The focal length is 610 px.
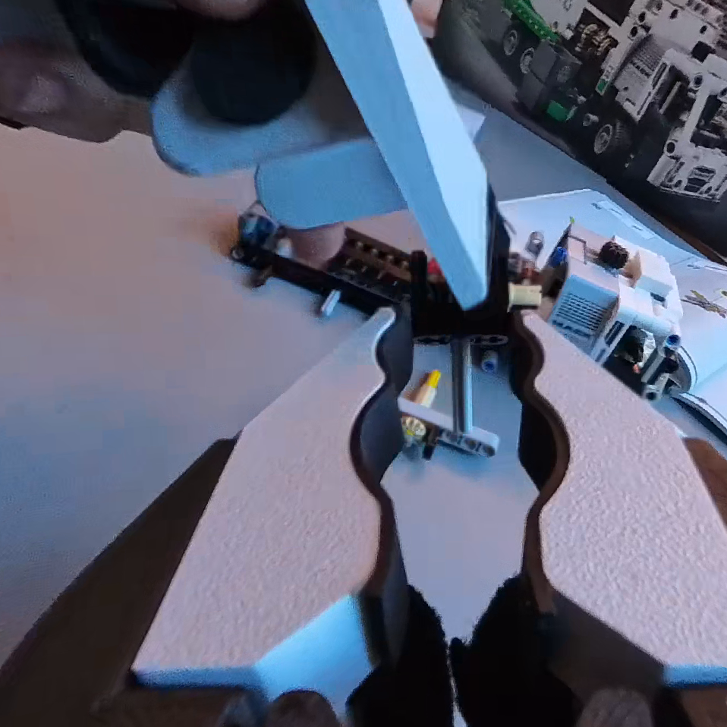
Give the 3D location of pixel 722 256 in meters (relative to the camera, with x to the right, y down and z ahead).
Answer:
(0.312, -0.091, 0.484)

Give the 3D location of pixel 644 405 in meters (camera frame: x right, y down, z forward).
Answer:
(0.047, 0.007, 0.094)

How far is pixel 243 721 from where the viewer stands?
0.209 ft

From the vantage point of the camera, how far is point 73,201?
1.000 ft

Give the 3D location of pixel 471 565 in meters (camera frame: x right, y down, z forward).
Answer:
(0.040, 0.072, 0.210)

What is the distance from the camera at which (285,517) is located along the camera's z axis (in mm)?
83

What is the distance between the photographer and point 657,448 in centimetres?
8.5

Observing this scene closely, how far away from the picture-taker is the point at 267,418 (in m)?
0.103

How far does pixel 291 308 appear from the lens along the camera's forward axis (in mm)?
289

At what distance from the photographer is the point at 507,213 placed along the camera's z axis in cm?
42.1

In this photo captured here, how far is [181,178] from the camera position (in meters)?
0.343

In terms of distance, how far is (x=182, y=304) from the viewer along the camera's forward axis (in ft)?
0.897
